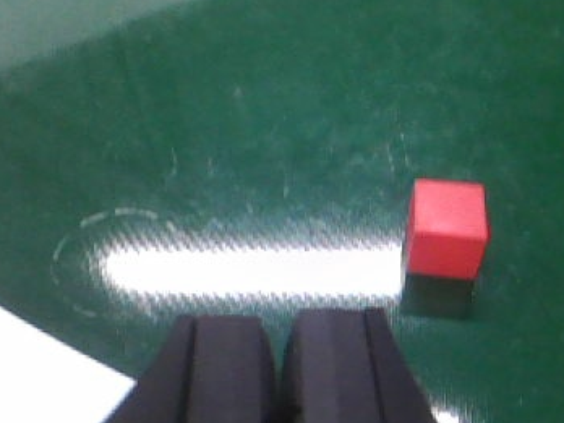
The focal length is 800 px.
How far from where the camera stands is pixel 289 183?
0.447 metres

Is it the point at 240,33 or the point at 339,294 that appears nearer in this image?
the point at 339,294

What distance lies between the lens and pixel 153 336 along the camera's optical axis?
383 mm

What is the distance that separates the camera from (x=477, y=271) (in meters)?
0.405

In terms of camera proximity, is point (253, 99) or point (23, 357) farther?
point (253, 99)

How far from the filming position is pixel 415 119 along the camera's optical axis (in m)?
0.485

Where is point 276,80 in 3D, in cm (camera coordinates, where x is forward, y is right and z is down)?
(50.8, -0.4, -8.3)

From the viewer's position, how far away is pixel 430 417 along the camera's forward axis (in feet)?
0.304

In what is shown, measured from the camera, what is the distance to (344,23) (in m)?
0.548

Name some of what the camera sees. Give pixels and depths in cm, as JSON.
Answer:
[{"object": "red block", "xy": [446, 229], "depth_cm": 38.2}]

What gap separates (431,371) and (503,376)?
31mm

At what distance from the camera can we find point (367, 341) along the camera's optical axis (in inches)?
4.16

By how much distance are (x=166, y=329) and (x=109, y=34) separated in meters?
0.242

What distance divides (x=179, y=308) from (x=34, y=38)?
247 mm

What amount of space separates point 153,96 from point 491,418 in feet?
0.900

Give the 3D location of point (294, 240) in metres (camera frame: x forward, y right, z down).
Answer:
(0.420, 0.006, 0.015)

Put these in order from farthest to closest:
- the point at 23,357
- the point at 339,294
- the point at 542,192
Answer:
the point at 542,192 → the point at 339,294 → the point at 23,357

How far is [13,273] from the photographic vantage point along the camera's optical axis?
1.343 feet
